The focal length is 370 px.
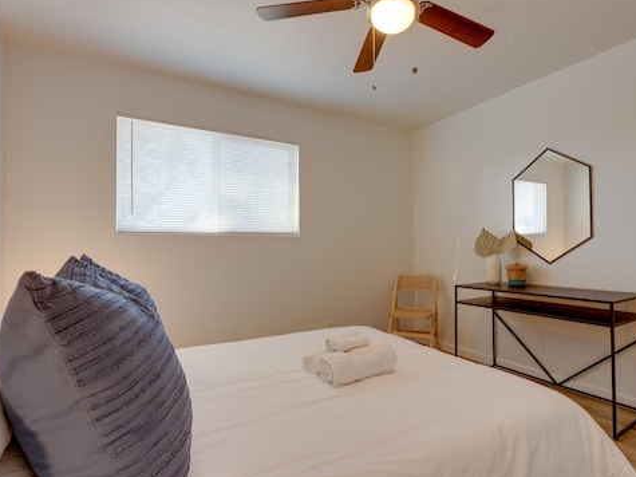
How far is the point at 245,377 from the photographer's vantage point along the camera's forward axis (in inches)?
61.1

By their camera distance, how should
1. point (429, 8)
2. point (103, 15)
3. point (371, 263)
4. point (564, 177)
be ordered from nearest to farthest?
point (429, 8)
point (103, 15)
point (564, 177)
point (371, 263)

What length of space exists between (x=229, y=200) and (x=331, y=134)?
1212 mm

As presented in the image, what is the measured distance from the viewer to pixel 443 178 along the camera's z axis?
3.80 meters

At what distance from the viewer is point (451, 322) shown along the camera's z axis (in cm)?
375

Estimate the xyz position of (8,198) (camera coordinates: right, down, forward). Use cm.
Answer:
(-198, -26, 262)

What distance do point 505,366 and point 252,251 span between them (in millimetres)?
2438

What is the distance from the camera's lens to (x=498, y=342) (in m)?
3.19

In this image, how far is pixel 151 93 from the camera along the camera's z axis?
297 cm

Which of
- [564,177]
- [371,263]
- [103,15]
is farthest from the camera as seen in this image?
[371,263]

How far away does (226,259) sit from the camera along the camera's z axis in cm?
322

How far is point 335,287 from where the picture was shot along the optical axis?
371 cm

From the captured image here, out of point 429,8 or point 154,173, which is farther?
point 154,173

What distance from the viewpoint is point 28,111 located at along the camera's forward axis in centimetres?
265

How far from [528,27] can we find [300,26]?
55.0 inches

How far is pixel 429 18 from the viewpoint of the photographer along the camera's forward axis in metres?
1.67

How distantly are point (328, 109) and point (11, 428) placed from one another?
130 inches

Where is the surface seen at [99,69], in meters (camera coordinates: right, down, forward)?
(-1.54, -1.21, 2.81)

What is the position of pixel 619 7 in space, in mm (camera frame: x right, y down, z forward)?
(1706, -1307, 1925)

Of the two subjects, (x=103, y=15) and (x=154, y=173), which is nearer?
(x=103, y=15)

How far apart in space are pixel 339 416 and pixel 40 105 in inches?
111

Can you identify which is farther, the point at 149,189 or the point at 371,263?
the point at 371,263

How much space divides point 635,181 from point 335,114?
2.56 m
